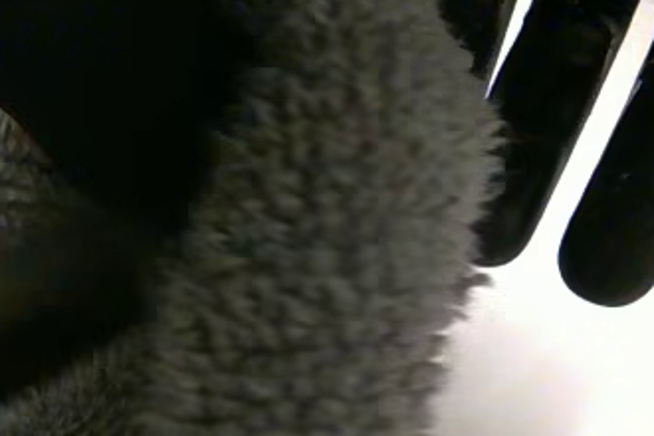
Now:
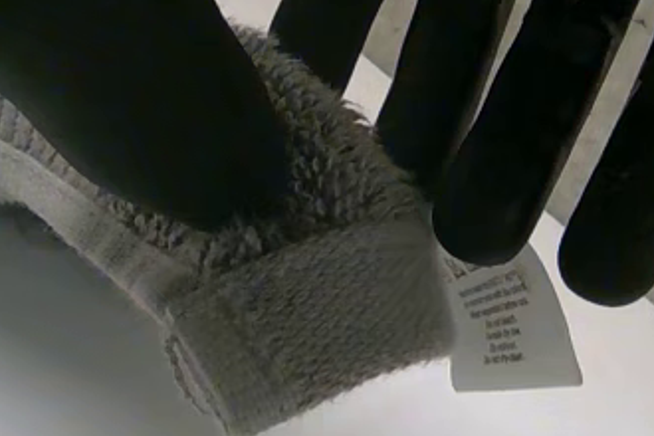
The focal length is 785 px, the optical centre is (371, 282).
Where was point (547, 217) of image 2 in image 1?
out of view
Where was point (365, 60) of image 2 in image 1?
out of view
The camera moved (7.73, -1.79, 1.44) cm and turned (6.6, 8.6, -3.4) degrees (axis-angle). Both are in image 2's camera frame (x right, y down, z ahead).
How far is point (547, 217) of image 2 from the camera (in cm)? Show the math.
In image 1: out of view, so can't triangulate
Depth ~ 68.7 cm
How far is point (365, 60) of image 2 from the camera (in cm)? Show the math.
In image 1: out of view, so can't triangulate
Depth ~ 74.8 cm
